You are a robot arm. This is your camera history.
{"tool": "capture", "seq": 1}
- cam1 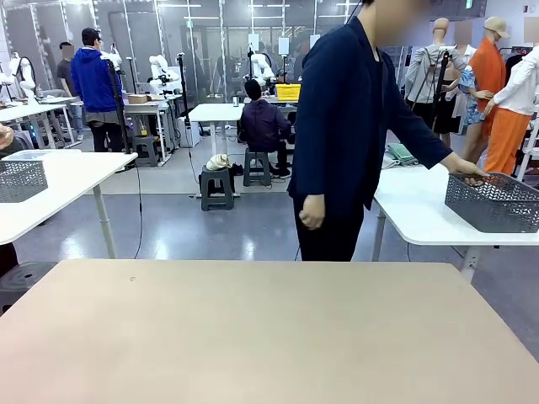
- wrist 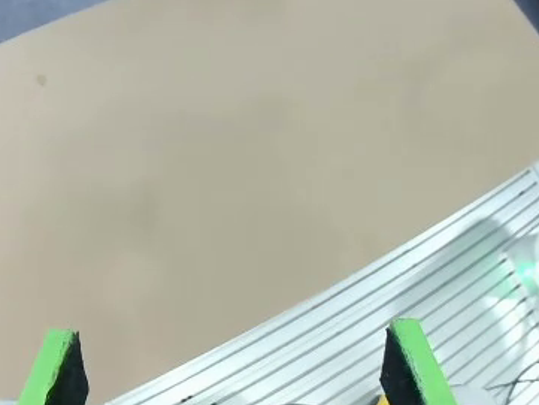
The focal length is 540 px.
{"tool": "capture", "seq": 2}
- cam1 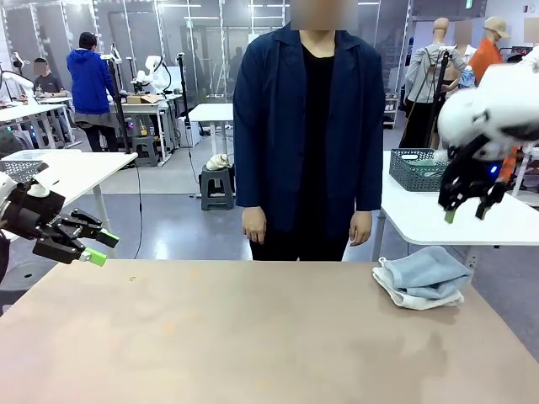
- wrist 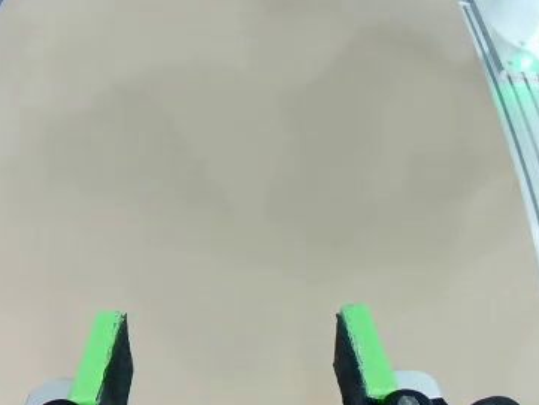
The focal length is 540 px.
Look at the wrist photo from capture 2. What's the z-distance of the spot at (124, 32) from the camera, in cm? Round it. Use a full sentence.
The image puts the spot at (124, 32) at a depth of 59 centimeters.
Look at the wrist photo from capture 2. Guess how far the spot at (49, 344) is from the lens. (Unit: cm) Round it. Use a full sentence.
In camera coordinates, the spot at (49, 344) has a depth of 38 centimeters.
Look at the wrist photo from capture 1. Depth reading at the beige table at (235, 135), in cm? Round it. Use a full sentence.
The z-distance from the camera to the beige table at (235, 135) is 83 centimeters.
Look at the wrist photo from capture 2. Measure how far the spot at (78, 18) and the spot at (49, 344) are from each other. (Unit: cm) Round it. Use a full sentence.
The distance separating the spot at (78, 18) and the spot at (49, 344) is roughly 40 centimeters.
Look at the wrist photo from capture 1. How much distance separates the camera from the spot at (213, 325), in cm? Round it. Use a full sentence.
The z-distance from the camera to the spot at (213, 325) is 74 centimeters.
